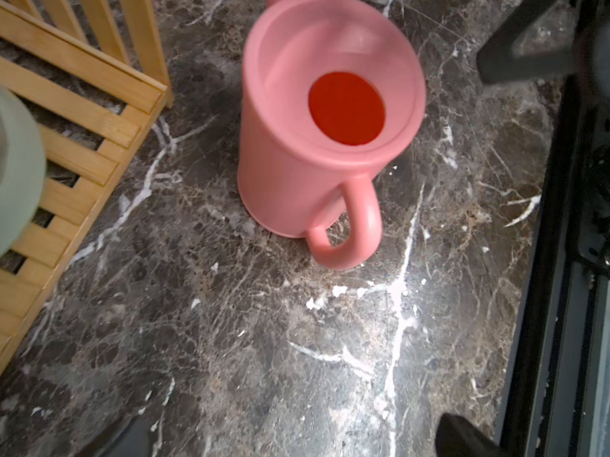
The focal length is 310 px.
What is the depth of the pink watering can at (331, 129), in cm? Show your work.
True size ≈ 7.8 cm
Edges: (243, 99), (399, 153)
Apparent size = √((399 - 243)² + (153 - 99)²) = 165 px
Distance = focal length · true size / apparent size = 310 · 7.8 / 165 = 14.7 cm
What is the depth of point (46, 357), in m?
0.207
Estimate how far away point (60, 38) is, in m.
0.234
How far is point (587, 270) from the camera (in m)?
0.301
